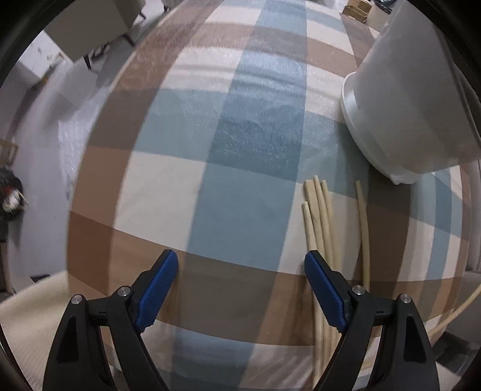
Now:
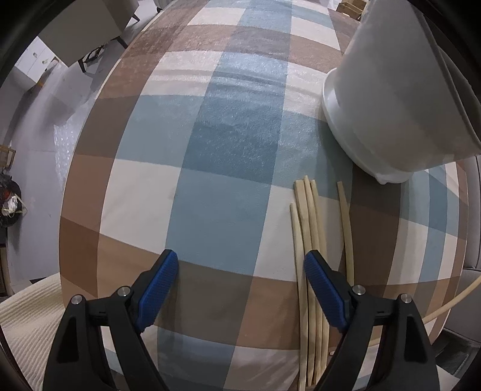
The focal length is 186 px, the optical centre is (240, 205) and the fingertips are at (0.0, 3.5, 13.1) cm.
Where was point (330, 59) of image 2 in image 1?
[345, 63]
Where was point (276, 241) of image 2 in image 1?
[298, 238]
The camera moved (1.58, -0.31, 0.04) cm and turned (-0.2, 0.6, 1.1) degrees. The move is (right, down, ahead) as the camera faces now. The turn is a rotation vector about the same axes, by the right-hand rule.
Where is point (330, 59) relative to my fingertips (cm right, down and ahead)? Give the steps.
Match in image 1: (345, 63)
Lens distortion: too large to triangulate
Depth by eye ≈ 13.6 cm
Right of the camera ≈ 9.8 cm
Down from the camera ≈ -15.8 cm
From the fingertips = (right, down, depth) - fingertips = (9.8, -15.8, 13.6) - (0.0, 3.5, 13.1) = (9.8, -19.3, 0.5) cm
If I closed now, would that point be between the fingertips? no
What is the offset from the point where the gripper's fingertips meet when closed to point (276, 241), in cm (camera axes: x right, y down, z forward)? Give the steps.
Match in image 1: (298, 238)
Lens distortion: too large to triangulate
Depth by eye ≈ 12.1 cm
Right of the camera = (x - centre x) · depth / focal length = (276 - 240) · 12.1 / 186 = 2.3 cm
Down from the camera = (y - centre y) · depth / focal length = (241 - 205) · 12.1 / 186 = 2.3 cm
From the fingertips = (right, down, depth) - fingertips = (2.3, 2.3, 12.1) - (0.0, 3.5, 13.1) = (2.3, -1.2, -1.0) cm
If I closed now, would that point be between the fingertips? maybe
